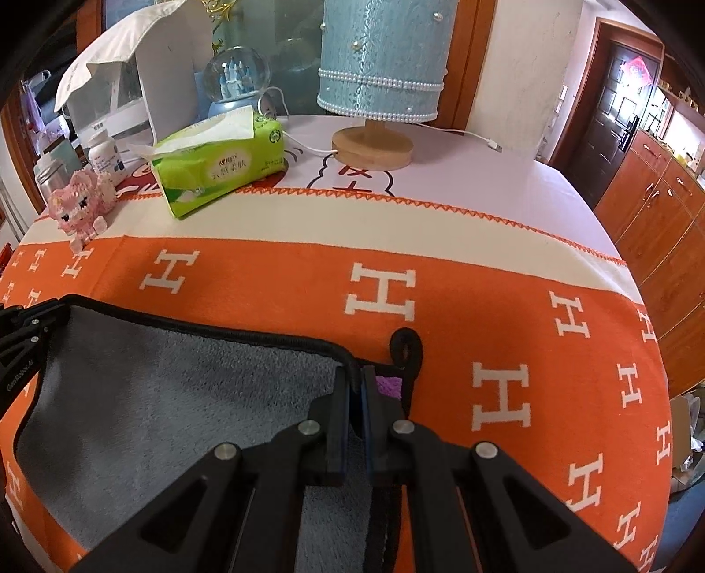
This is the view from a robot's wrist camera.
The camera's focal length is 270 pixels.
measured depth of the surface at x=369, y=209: 23.3 centimeters
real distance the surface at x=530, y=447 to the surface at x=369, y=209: 22.9 centimeters
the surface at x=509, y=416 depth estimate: 13.9 centimeters
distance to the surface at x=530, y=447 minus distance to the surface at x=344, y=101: -7.9 centimeters
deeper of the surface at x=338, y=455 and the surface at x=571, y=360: The surface at x=571, y=360
